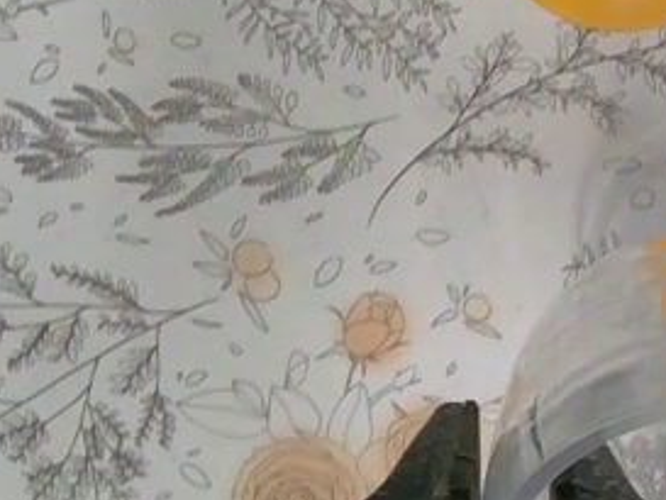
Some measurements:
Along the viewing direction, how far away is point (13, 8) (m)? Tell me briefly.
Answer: The depth of point (13, 8) is 0.304 meters.
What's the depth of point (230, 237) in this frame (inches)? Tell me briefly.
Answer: Point (230, 237) sits 11.8 inches from the camera.
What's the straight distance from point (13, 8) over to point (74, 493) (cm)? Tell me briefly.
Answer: As the crow flies, point (13, 8) to point (74, 493) is 13.6 centimeters.
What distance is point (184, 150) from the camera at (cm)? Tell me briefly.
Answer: The camera sees point (184, 150) at a depth of 30.0 centimeters.
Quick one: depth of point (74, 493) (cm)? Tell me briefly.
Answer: Along the camera's viewing axis, point (74, 493) is 31.7 centimeters out.
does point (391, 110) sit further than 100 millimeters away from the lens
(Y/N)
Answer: Y
